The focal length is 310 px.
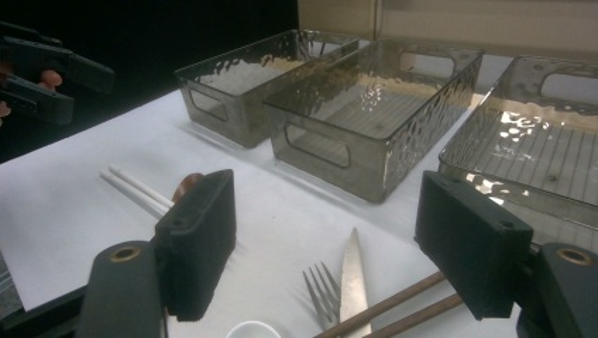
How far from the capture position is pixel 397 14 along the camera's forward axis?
72.4 centimetres

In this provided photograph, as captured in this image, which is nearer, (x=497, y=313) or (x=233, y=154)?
(x=497, y=313)

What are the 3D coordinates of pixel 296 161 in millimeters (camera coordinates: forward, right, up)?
(351, -2, 9)

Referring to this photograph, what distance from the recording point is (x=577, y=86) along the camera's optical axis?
0.361 m

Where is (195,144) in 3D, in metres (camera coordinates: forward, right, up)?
(0.429, -0.145, 0.035)

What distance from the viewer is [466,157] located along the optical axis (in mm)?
303

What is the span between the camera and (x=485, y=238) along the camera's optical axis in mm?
63

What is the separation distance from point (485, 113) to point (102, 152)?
492mm

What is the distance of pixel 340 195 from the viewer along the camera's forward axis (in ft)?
1.041

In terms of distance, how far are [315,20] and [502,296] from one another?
37.08 inches

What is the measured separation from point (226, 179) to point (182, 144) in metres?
0.369

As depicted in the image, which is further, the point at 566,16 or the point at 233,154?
the point at 566,16

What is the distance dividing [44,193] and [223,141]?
22.5 centimetres

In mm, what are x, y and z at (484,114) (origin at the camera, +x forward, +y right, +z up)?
(315, 192, 56)

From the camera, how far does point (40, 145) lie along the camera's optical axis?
52.2 cm

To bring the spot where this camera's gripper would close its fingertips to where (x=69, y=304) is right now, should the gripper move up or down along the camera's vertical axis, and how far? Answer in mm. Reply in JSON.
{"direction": "down", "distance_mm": 22}

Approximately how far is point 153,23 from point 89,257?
498 millimetres

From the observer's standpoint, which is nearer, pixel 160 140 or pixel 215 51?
pixel 160 140

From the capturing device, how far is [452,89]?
1.115 ft

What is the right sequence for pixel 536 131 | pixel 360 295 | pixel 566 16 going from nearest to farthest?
pixel 360 295
pixel 536 131
pixel 566 16

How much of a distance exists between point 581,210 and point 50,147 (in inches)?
24.34

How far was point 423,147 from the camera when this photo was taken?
1.097 feet

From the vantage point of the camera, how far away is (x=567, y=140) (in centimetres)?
35.2

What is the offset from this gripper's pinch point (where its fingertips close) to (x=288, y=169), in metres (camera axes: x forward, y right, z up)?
(0.248, -0.021, 0.006)

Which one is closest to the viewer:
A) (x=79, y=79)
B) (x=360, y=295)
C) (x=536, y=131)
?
(x=360, y=295)

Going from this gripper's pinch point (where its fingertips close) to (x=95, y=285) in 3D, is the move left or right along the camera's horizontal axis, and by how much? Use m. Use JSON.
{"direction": "left", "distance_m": 0.047}

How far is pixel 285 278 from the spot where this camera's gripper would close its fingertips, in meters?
0.160
